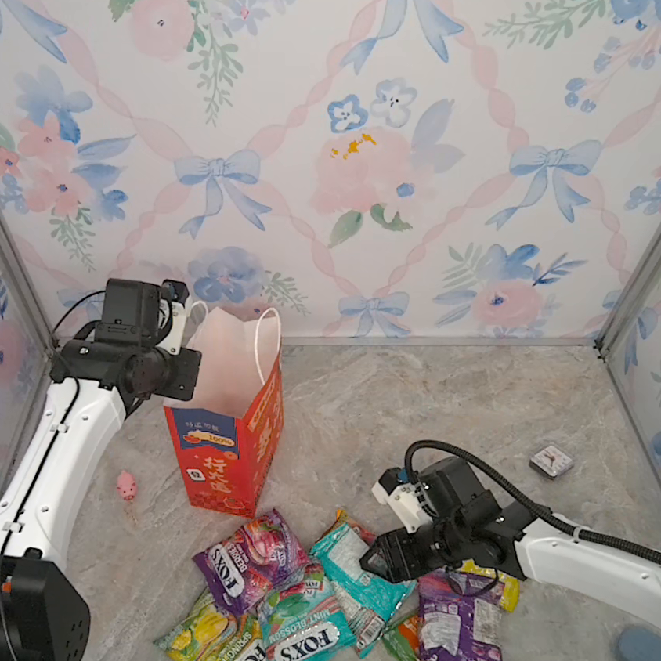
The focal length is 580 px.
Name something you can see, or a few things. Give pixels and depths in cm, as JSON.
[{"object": "purple Fox's candy bag", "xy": [261, 558], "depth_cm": 87.3}, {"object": "teal Fox's candy bag", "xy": [304, 630], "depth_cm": 81.0}, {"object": "blue grey cloth roll", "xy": [639, 647], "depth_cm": 81.8}, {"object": "small pink toy", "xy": [125, 485], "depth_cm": 98.8}, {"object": "small square packet", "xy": [550, 460], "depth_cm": 102.4}, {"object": "green Fox's candy bag", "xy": [223, 648], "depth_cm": 81.0}]
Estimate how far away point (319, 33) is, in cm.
83.0
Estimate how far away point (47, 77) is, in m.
0.863
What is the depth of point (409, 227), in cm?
107.0
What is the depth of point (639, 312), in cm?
116.9
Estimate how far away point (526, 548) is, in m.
0.610
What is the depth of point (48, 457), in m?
0.498
